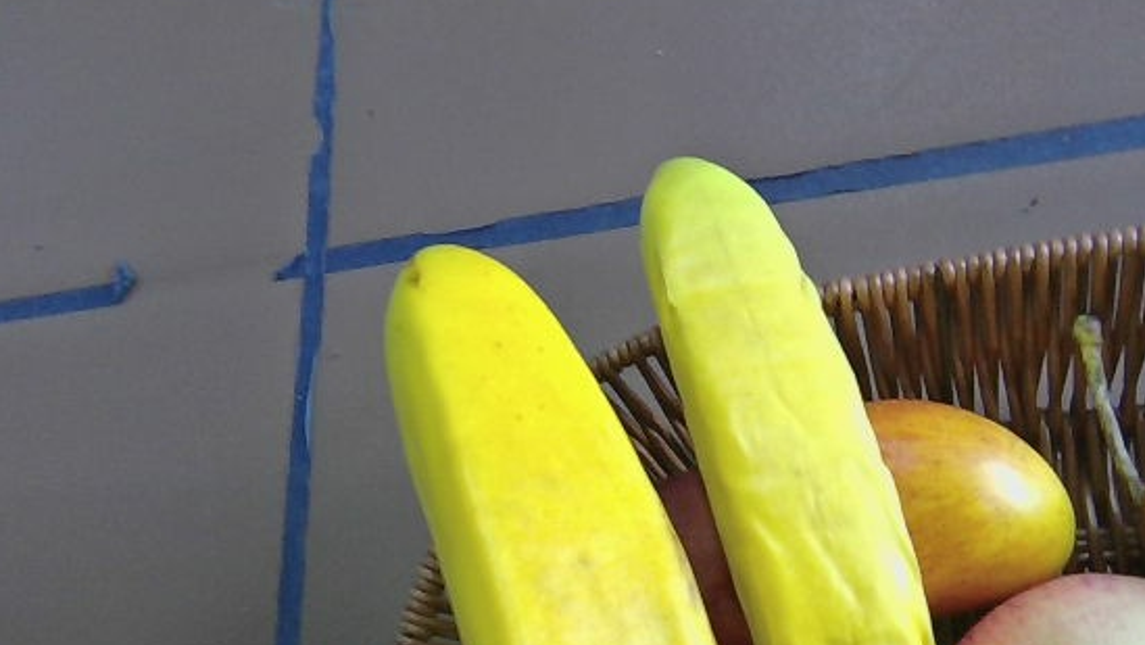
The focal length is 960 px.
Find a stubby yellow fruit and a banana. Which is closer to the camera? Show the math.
Stubby yellow fruit: at (989, 514), depth ~ 21.3 cm
Banana: at (804, 502), depth ~ 18.7 cm
Compare the depths: 18.7 < 21.3
Answer: banana
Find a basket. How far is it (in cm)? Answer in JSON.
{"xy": [970, 335], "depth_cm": 24.5}
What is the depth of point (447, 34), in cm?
36.5
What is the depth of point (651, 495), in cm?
15.5
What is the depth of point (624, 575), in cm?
14.3
